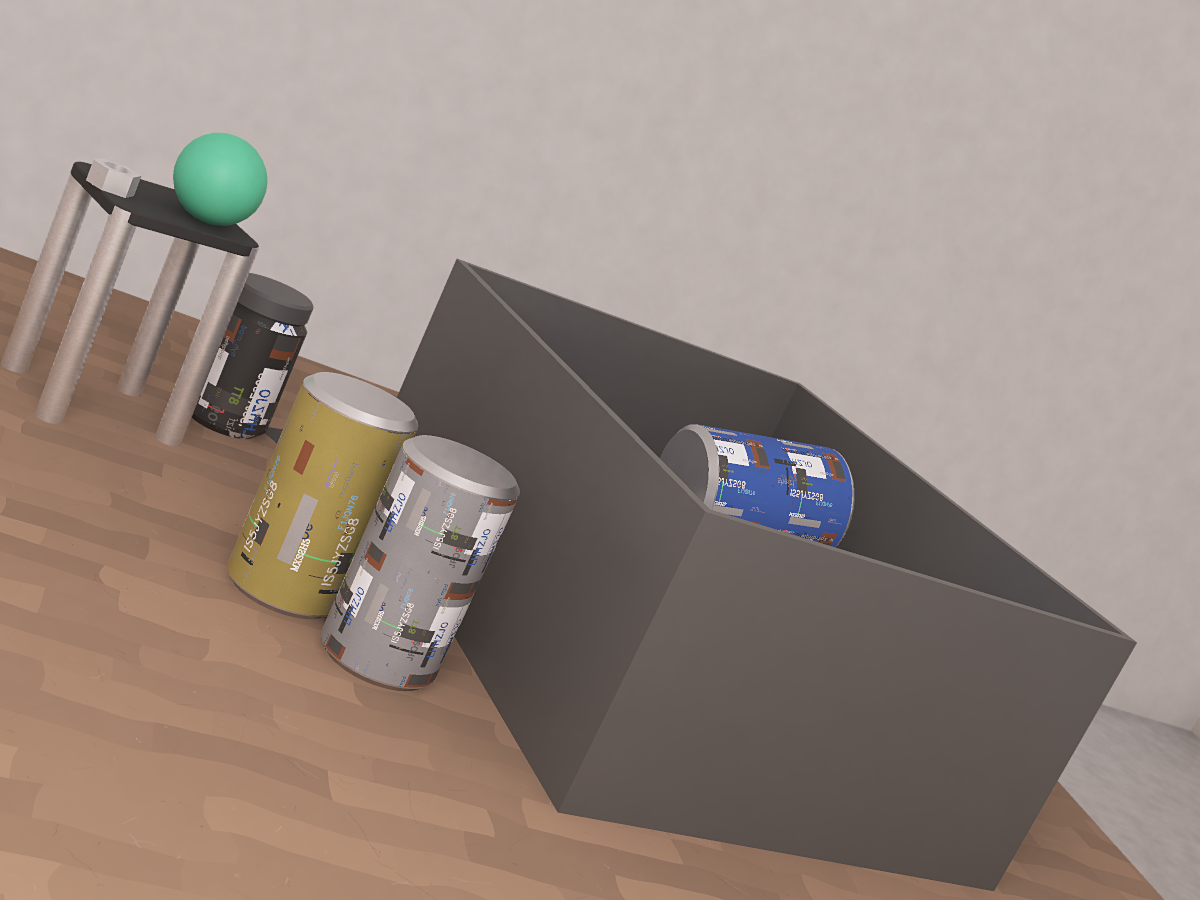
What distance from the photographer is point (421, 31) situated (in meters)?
3.364

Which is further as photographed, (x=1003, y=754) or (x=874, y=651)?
(x=1003, y=754)

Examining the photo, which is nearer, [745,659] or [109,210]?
[745,659]

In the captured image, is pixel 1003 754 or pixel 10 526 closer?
pixel 10 526

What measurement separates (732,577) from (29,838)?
339 mm

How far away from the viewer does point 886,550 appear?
109.3 cm

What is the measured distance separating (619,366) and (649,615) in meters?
0.418

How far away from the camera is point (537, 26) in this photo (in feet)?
11.282

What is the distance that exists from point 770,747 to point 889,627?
0.087 meters

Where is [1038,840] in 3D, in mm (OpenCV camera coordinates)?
(285, 254, 1052)

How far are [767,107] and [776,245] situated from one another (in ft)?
1.087

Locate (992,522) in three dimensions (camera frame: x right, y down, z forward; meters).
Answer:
(1.060, 0.196, 4.363)

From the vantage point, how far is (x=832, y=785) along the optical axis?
85.8 cm

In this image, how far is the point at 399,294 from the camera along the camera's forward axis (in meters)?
3.570

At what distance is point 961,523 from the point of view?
3.405 ft

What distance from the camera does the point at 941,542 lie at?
3.441ft

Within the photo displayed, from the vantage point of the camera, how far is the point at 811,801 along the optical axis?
85.7 cm
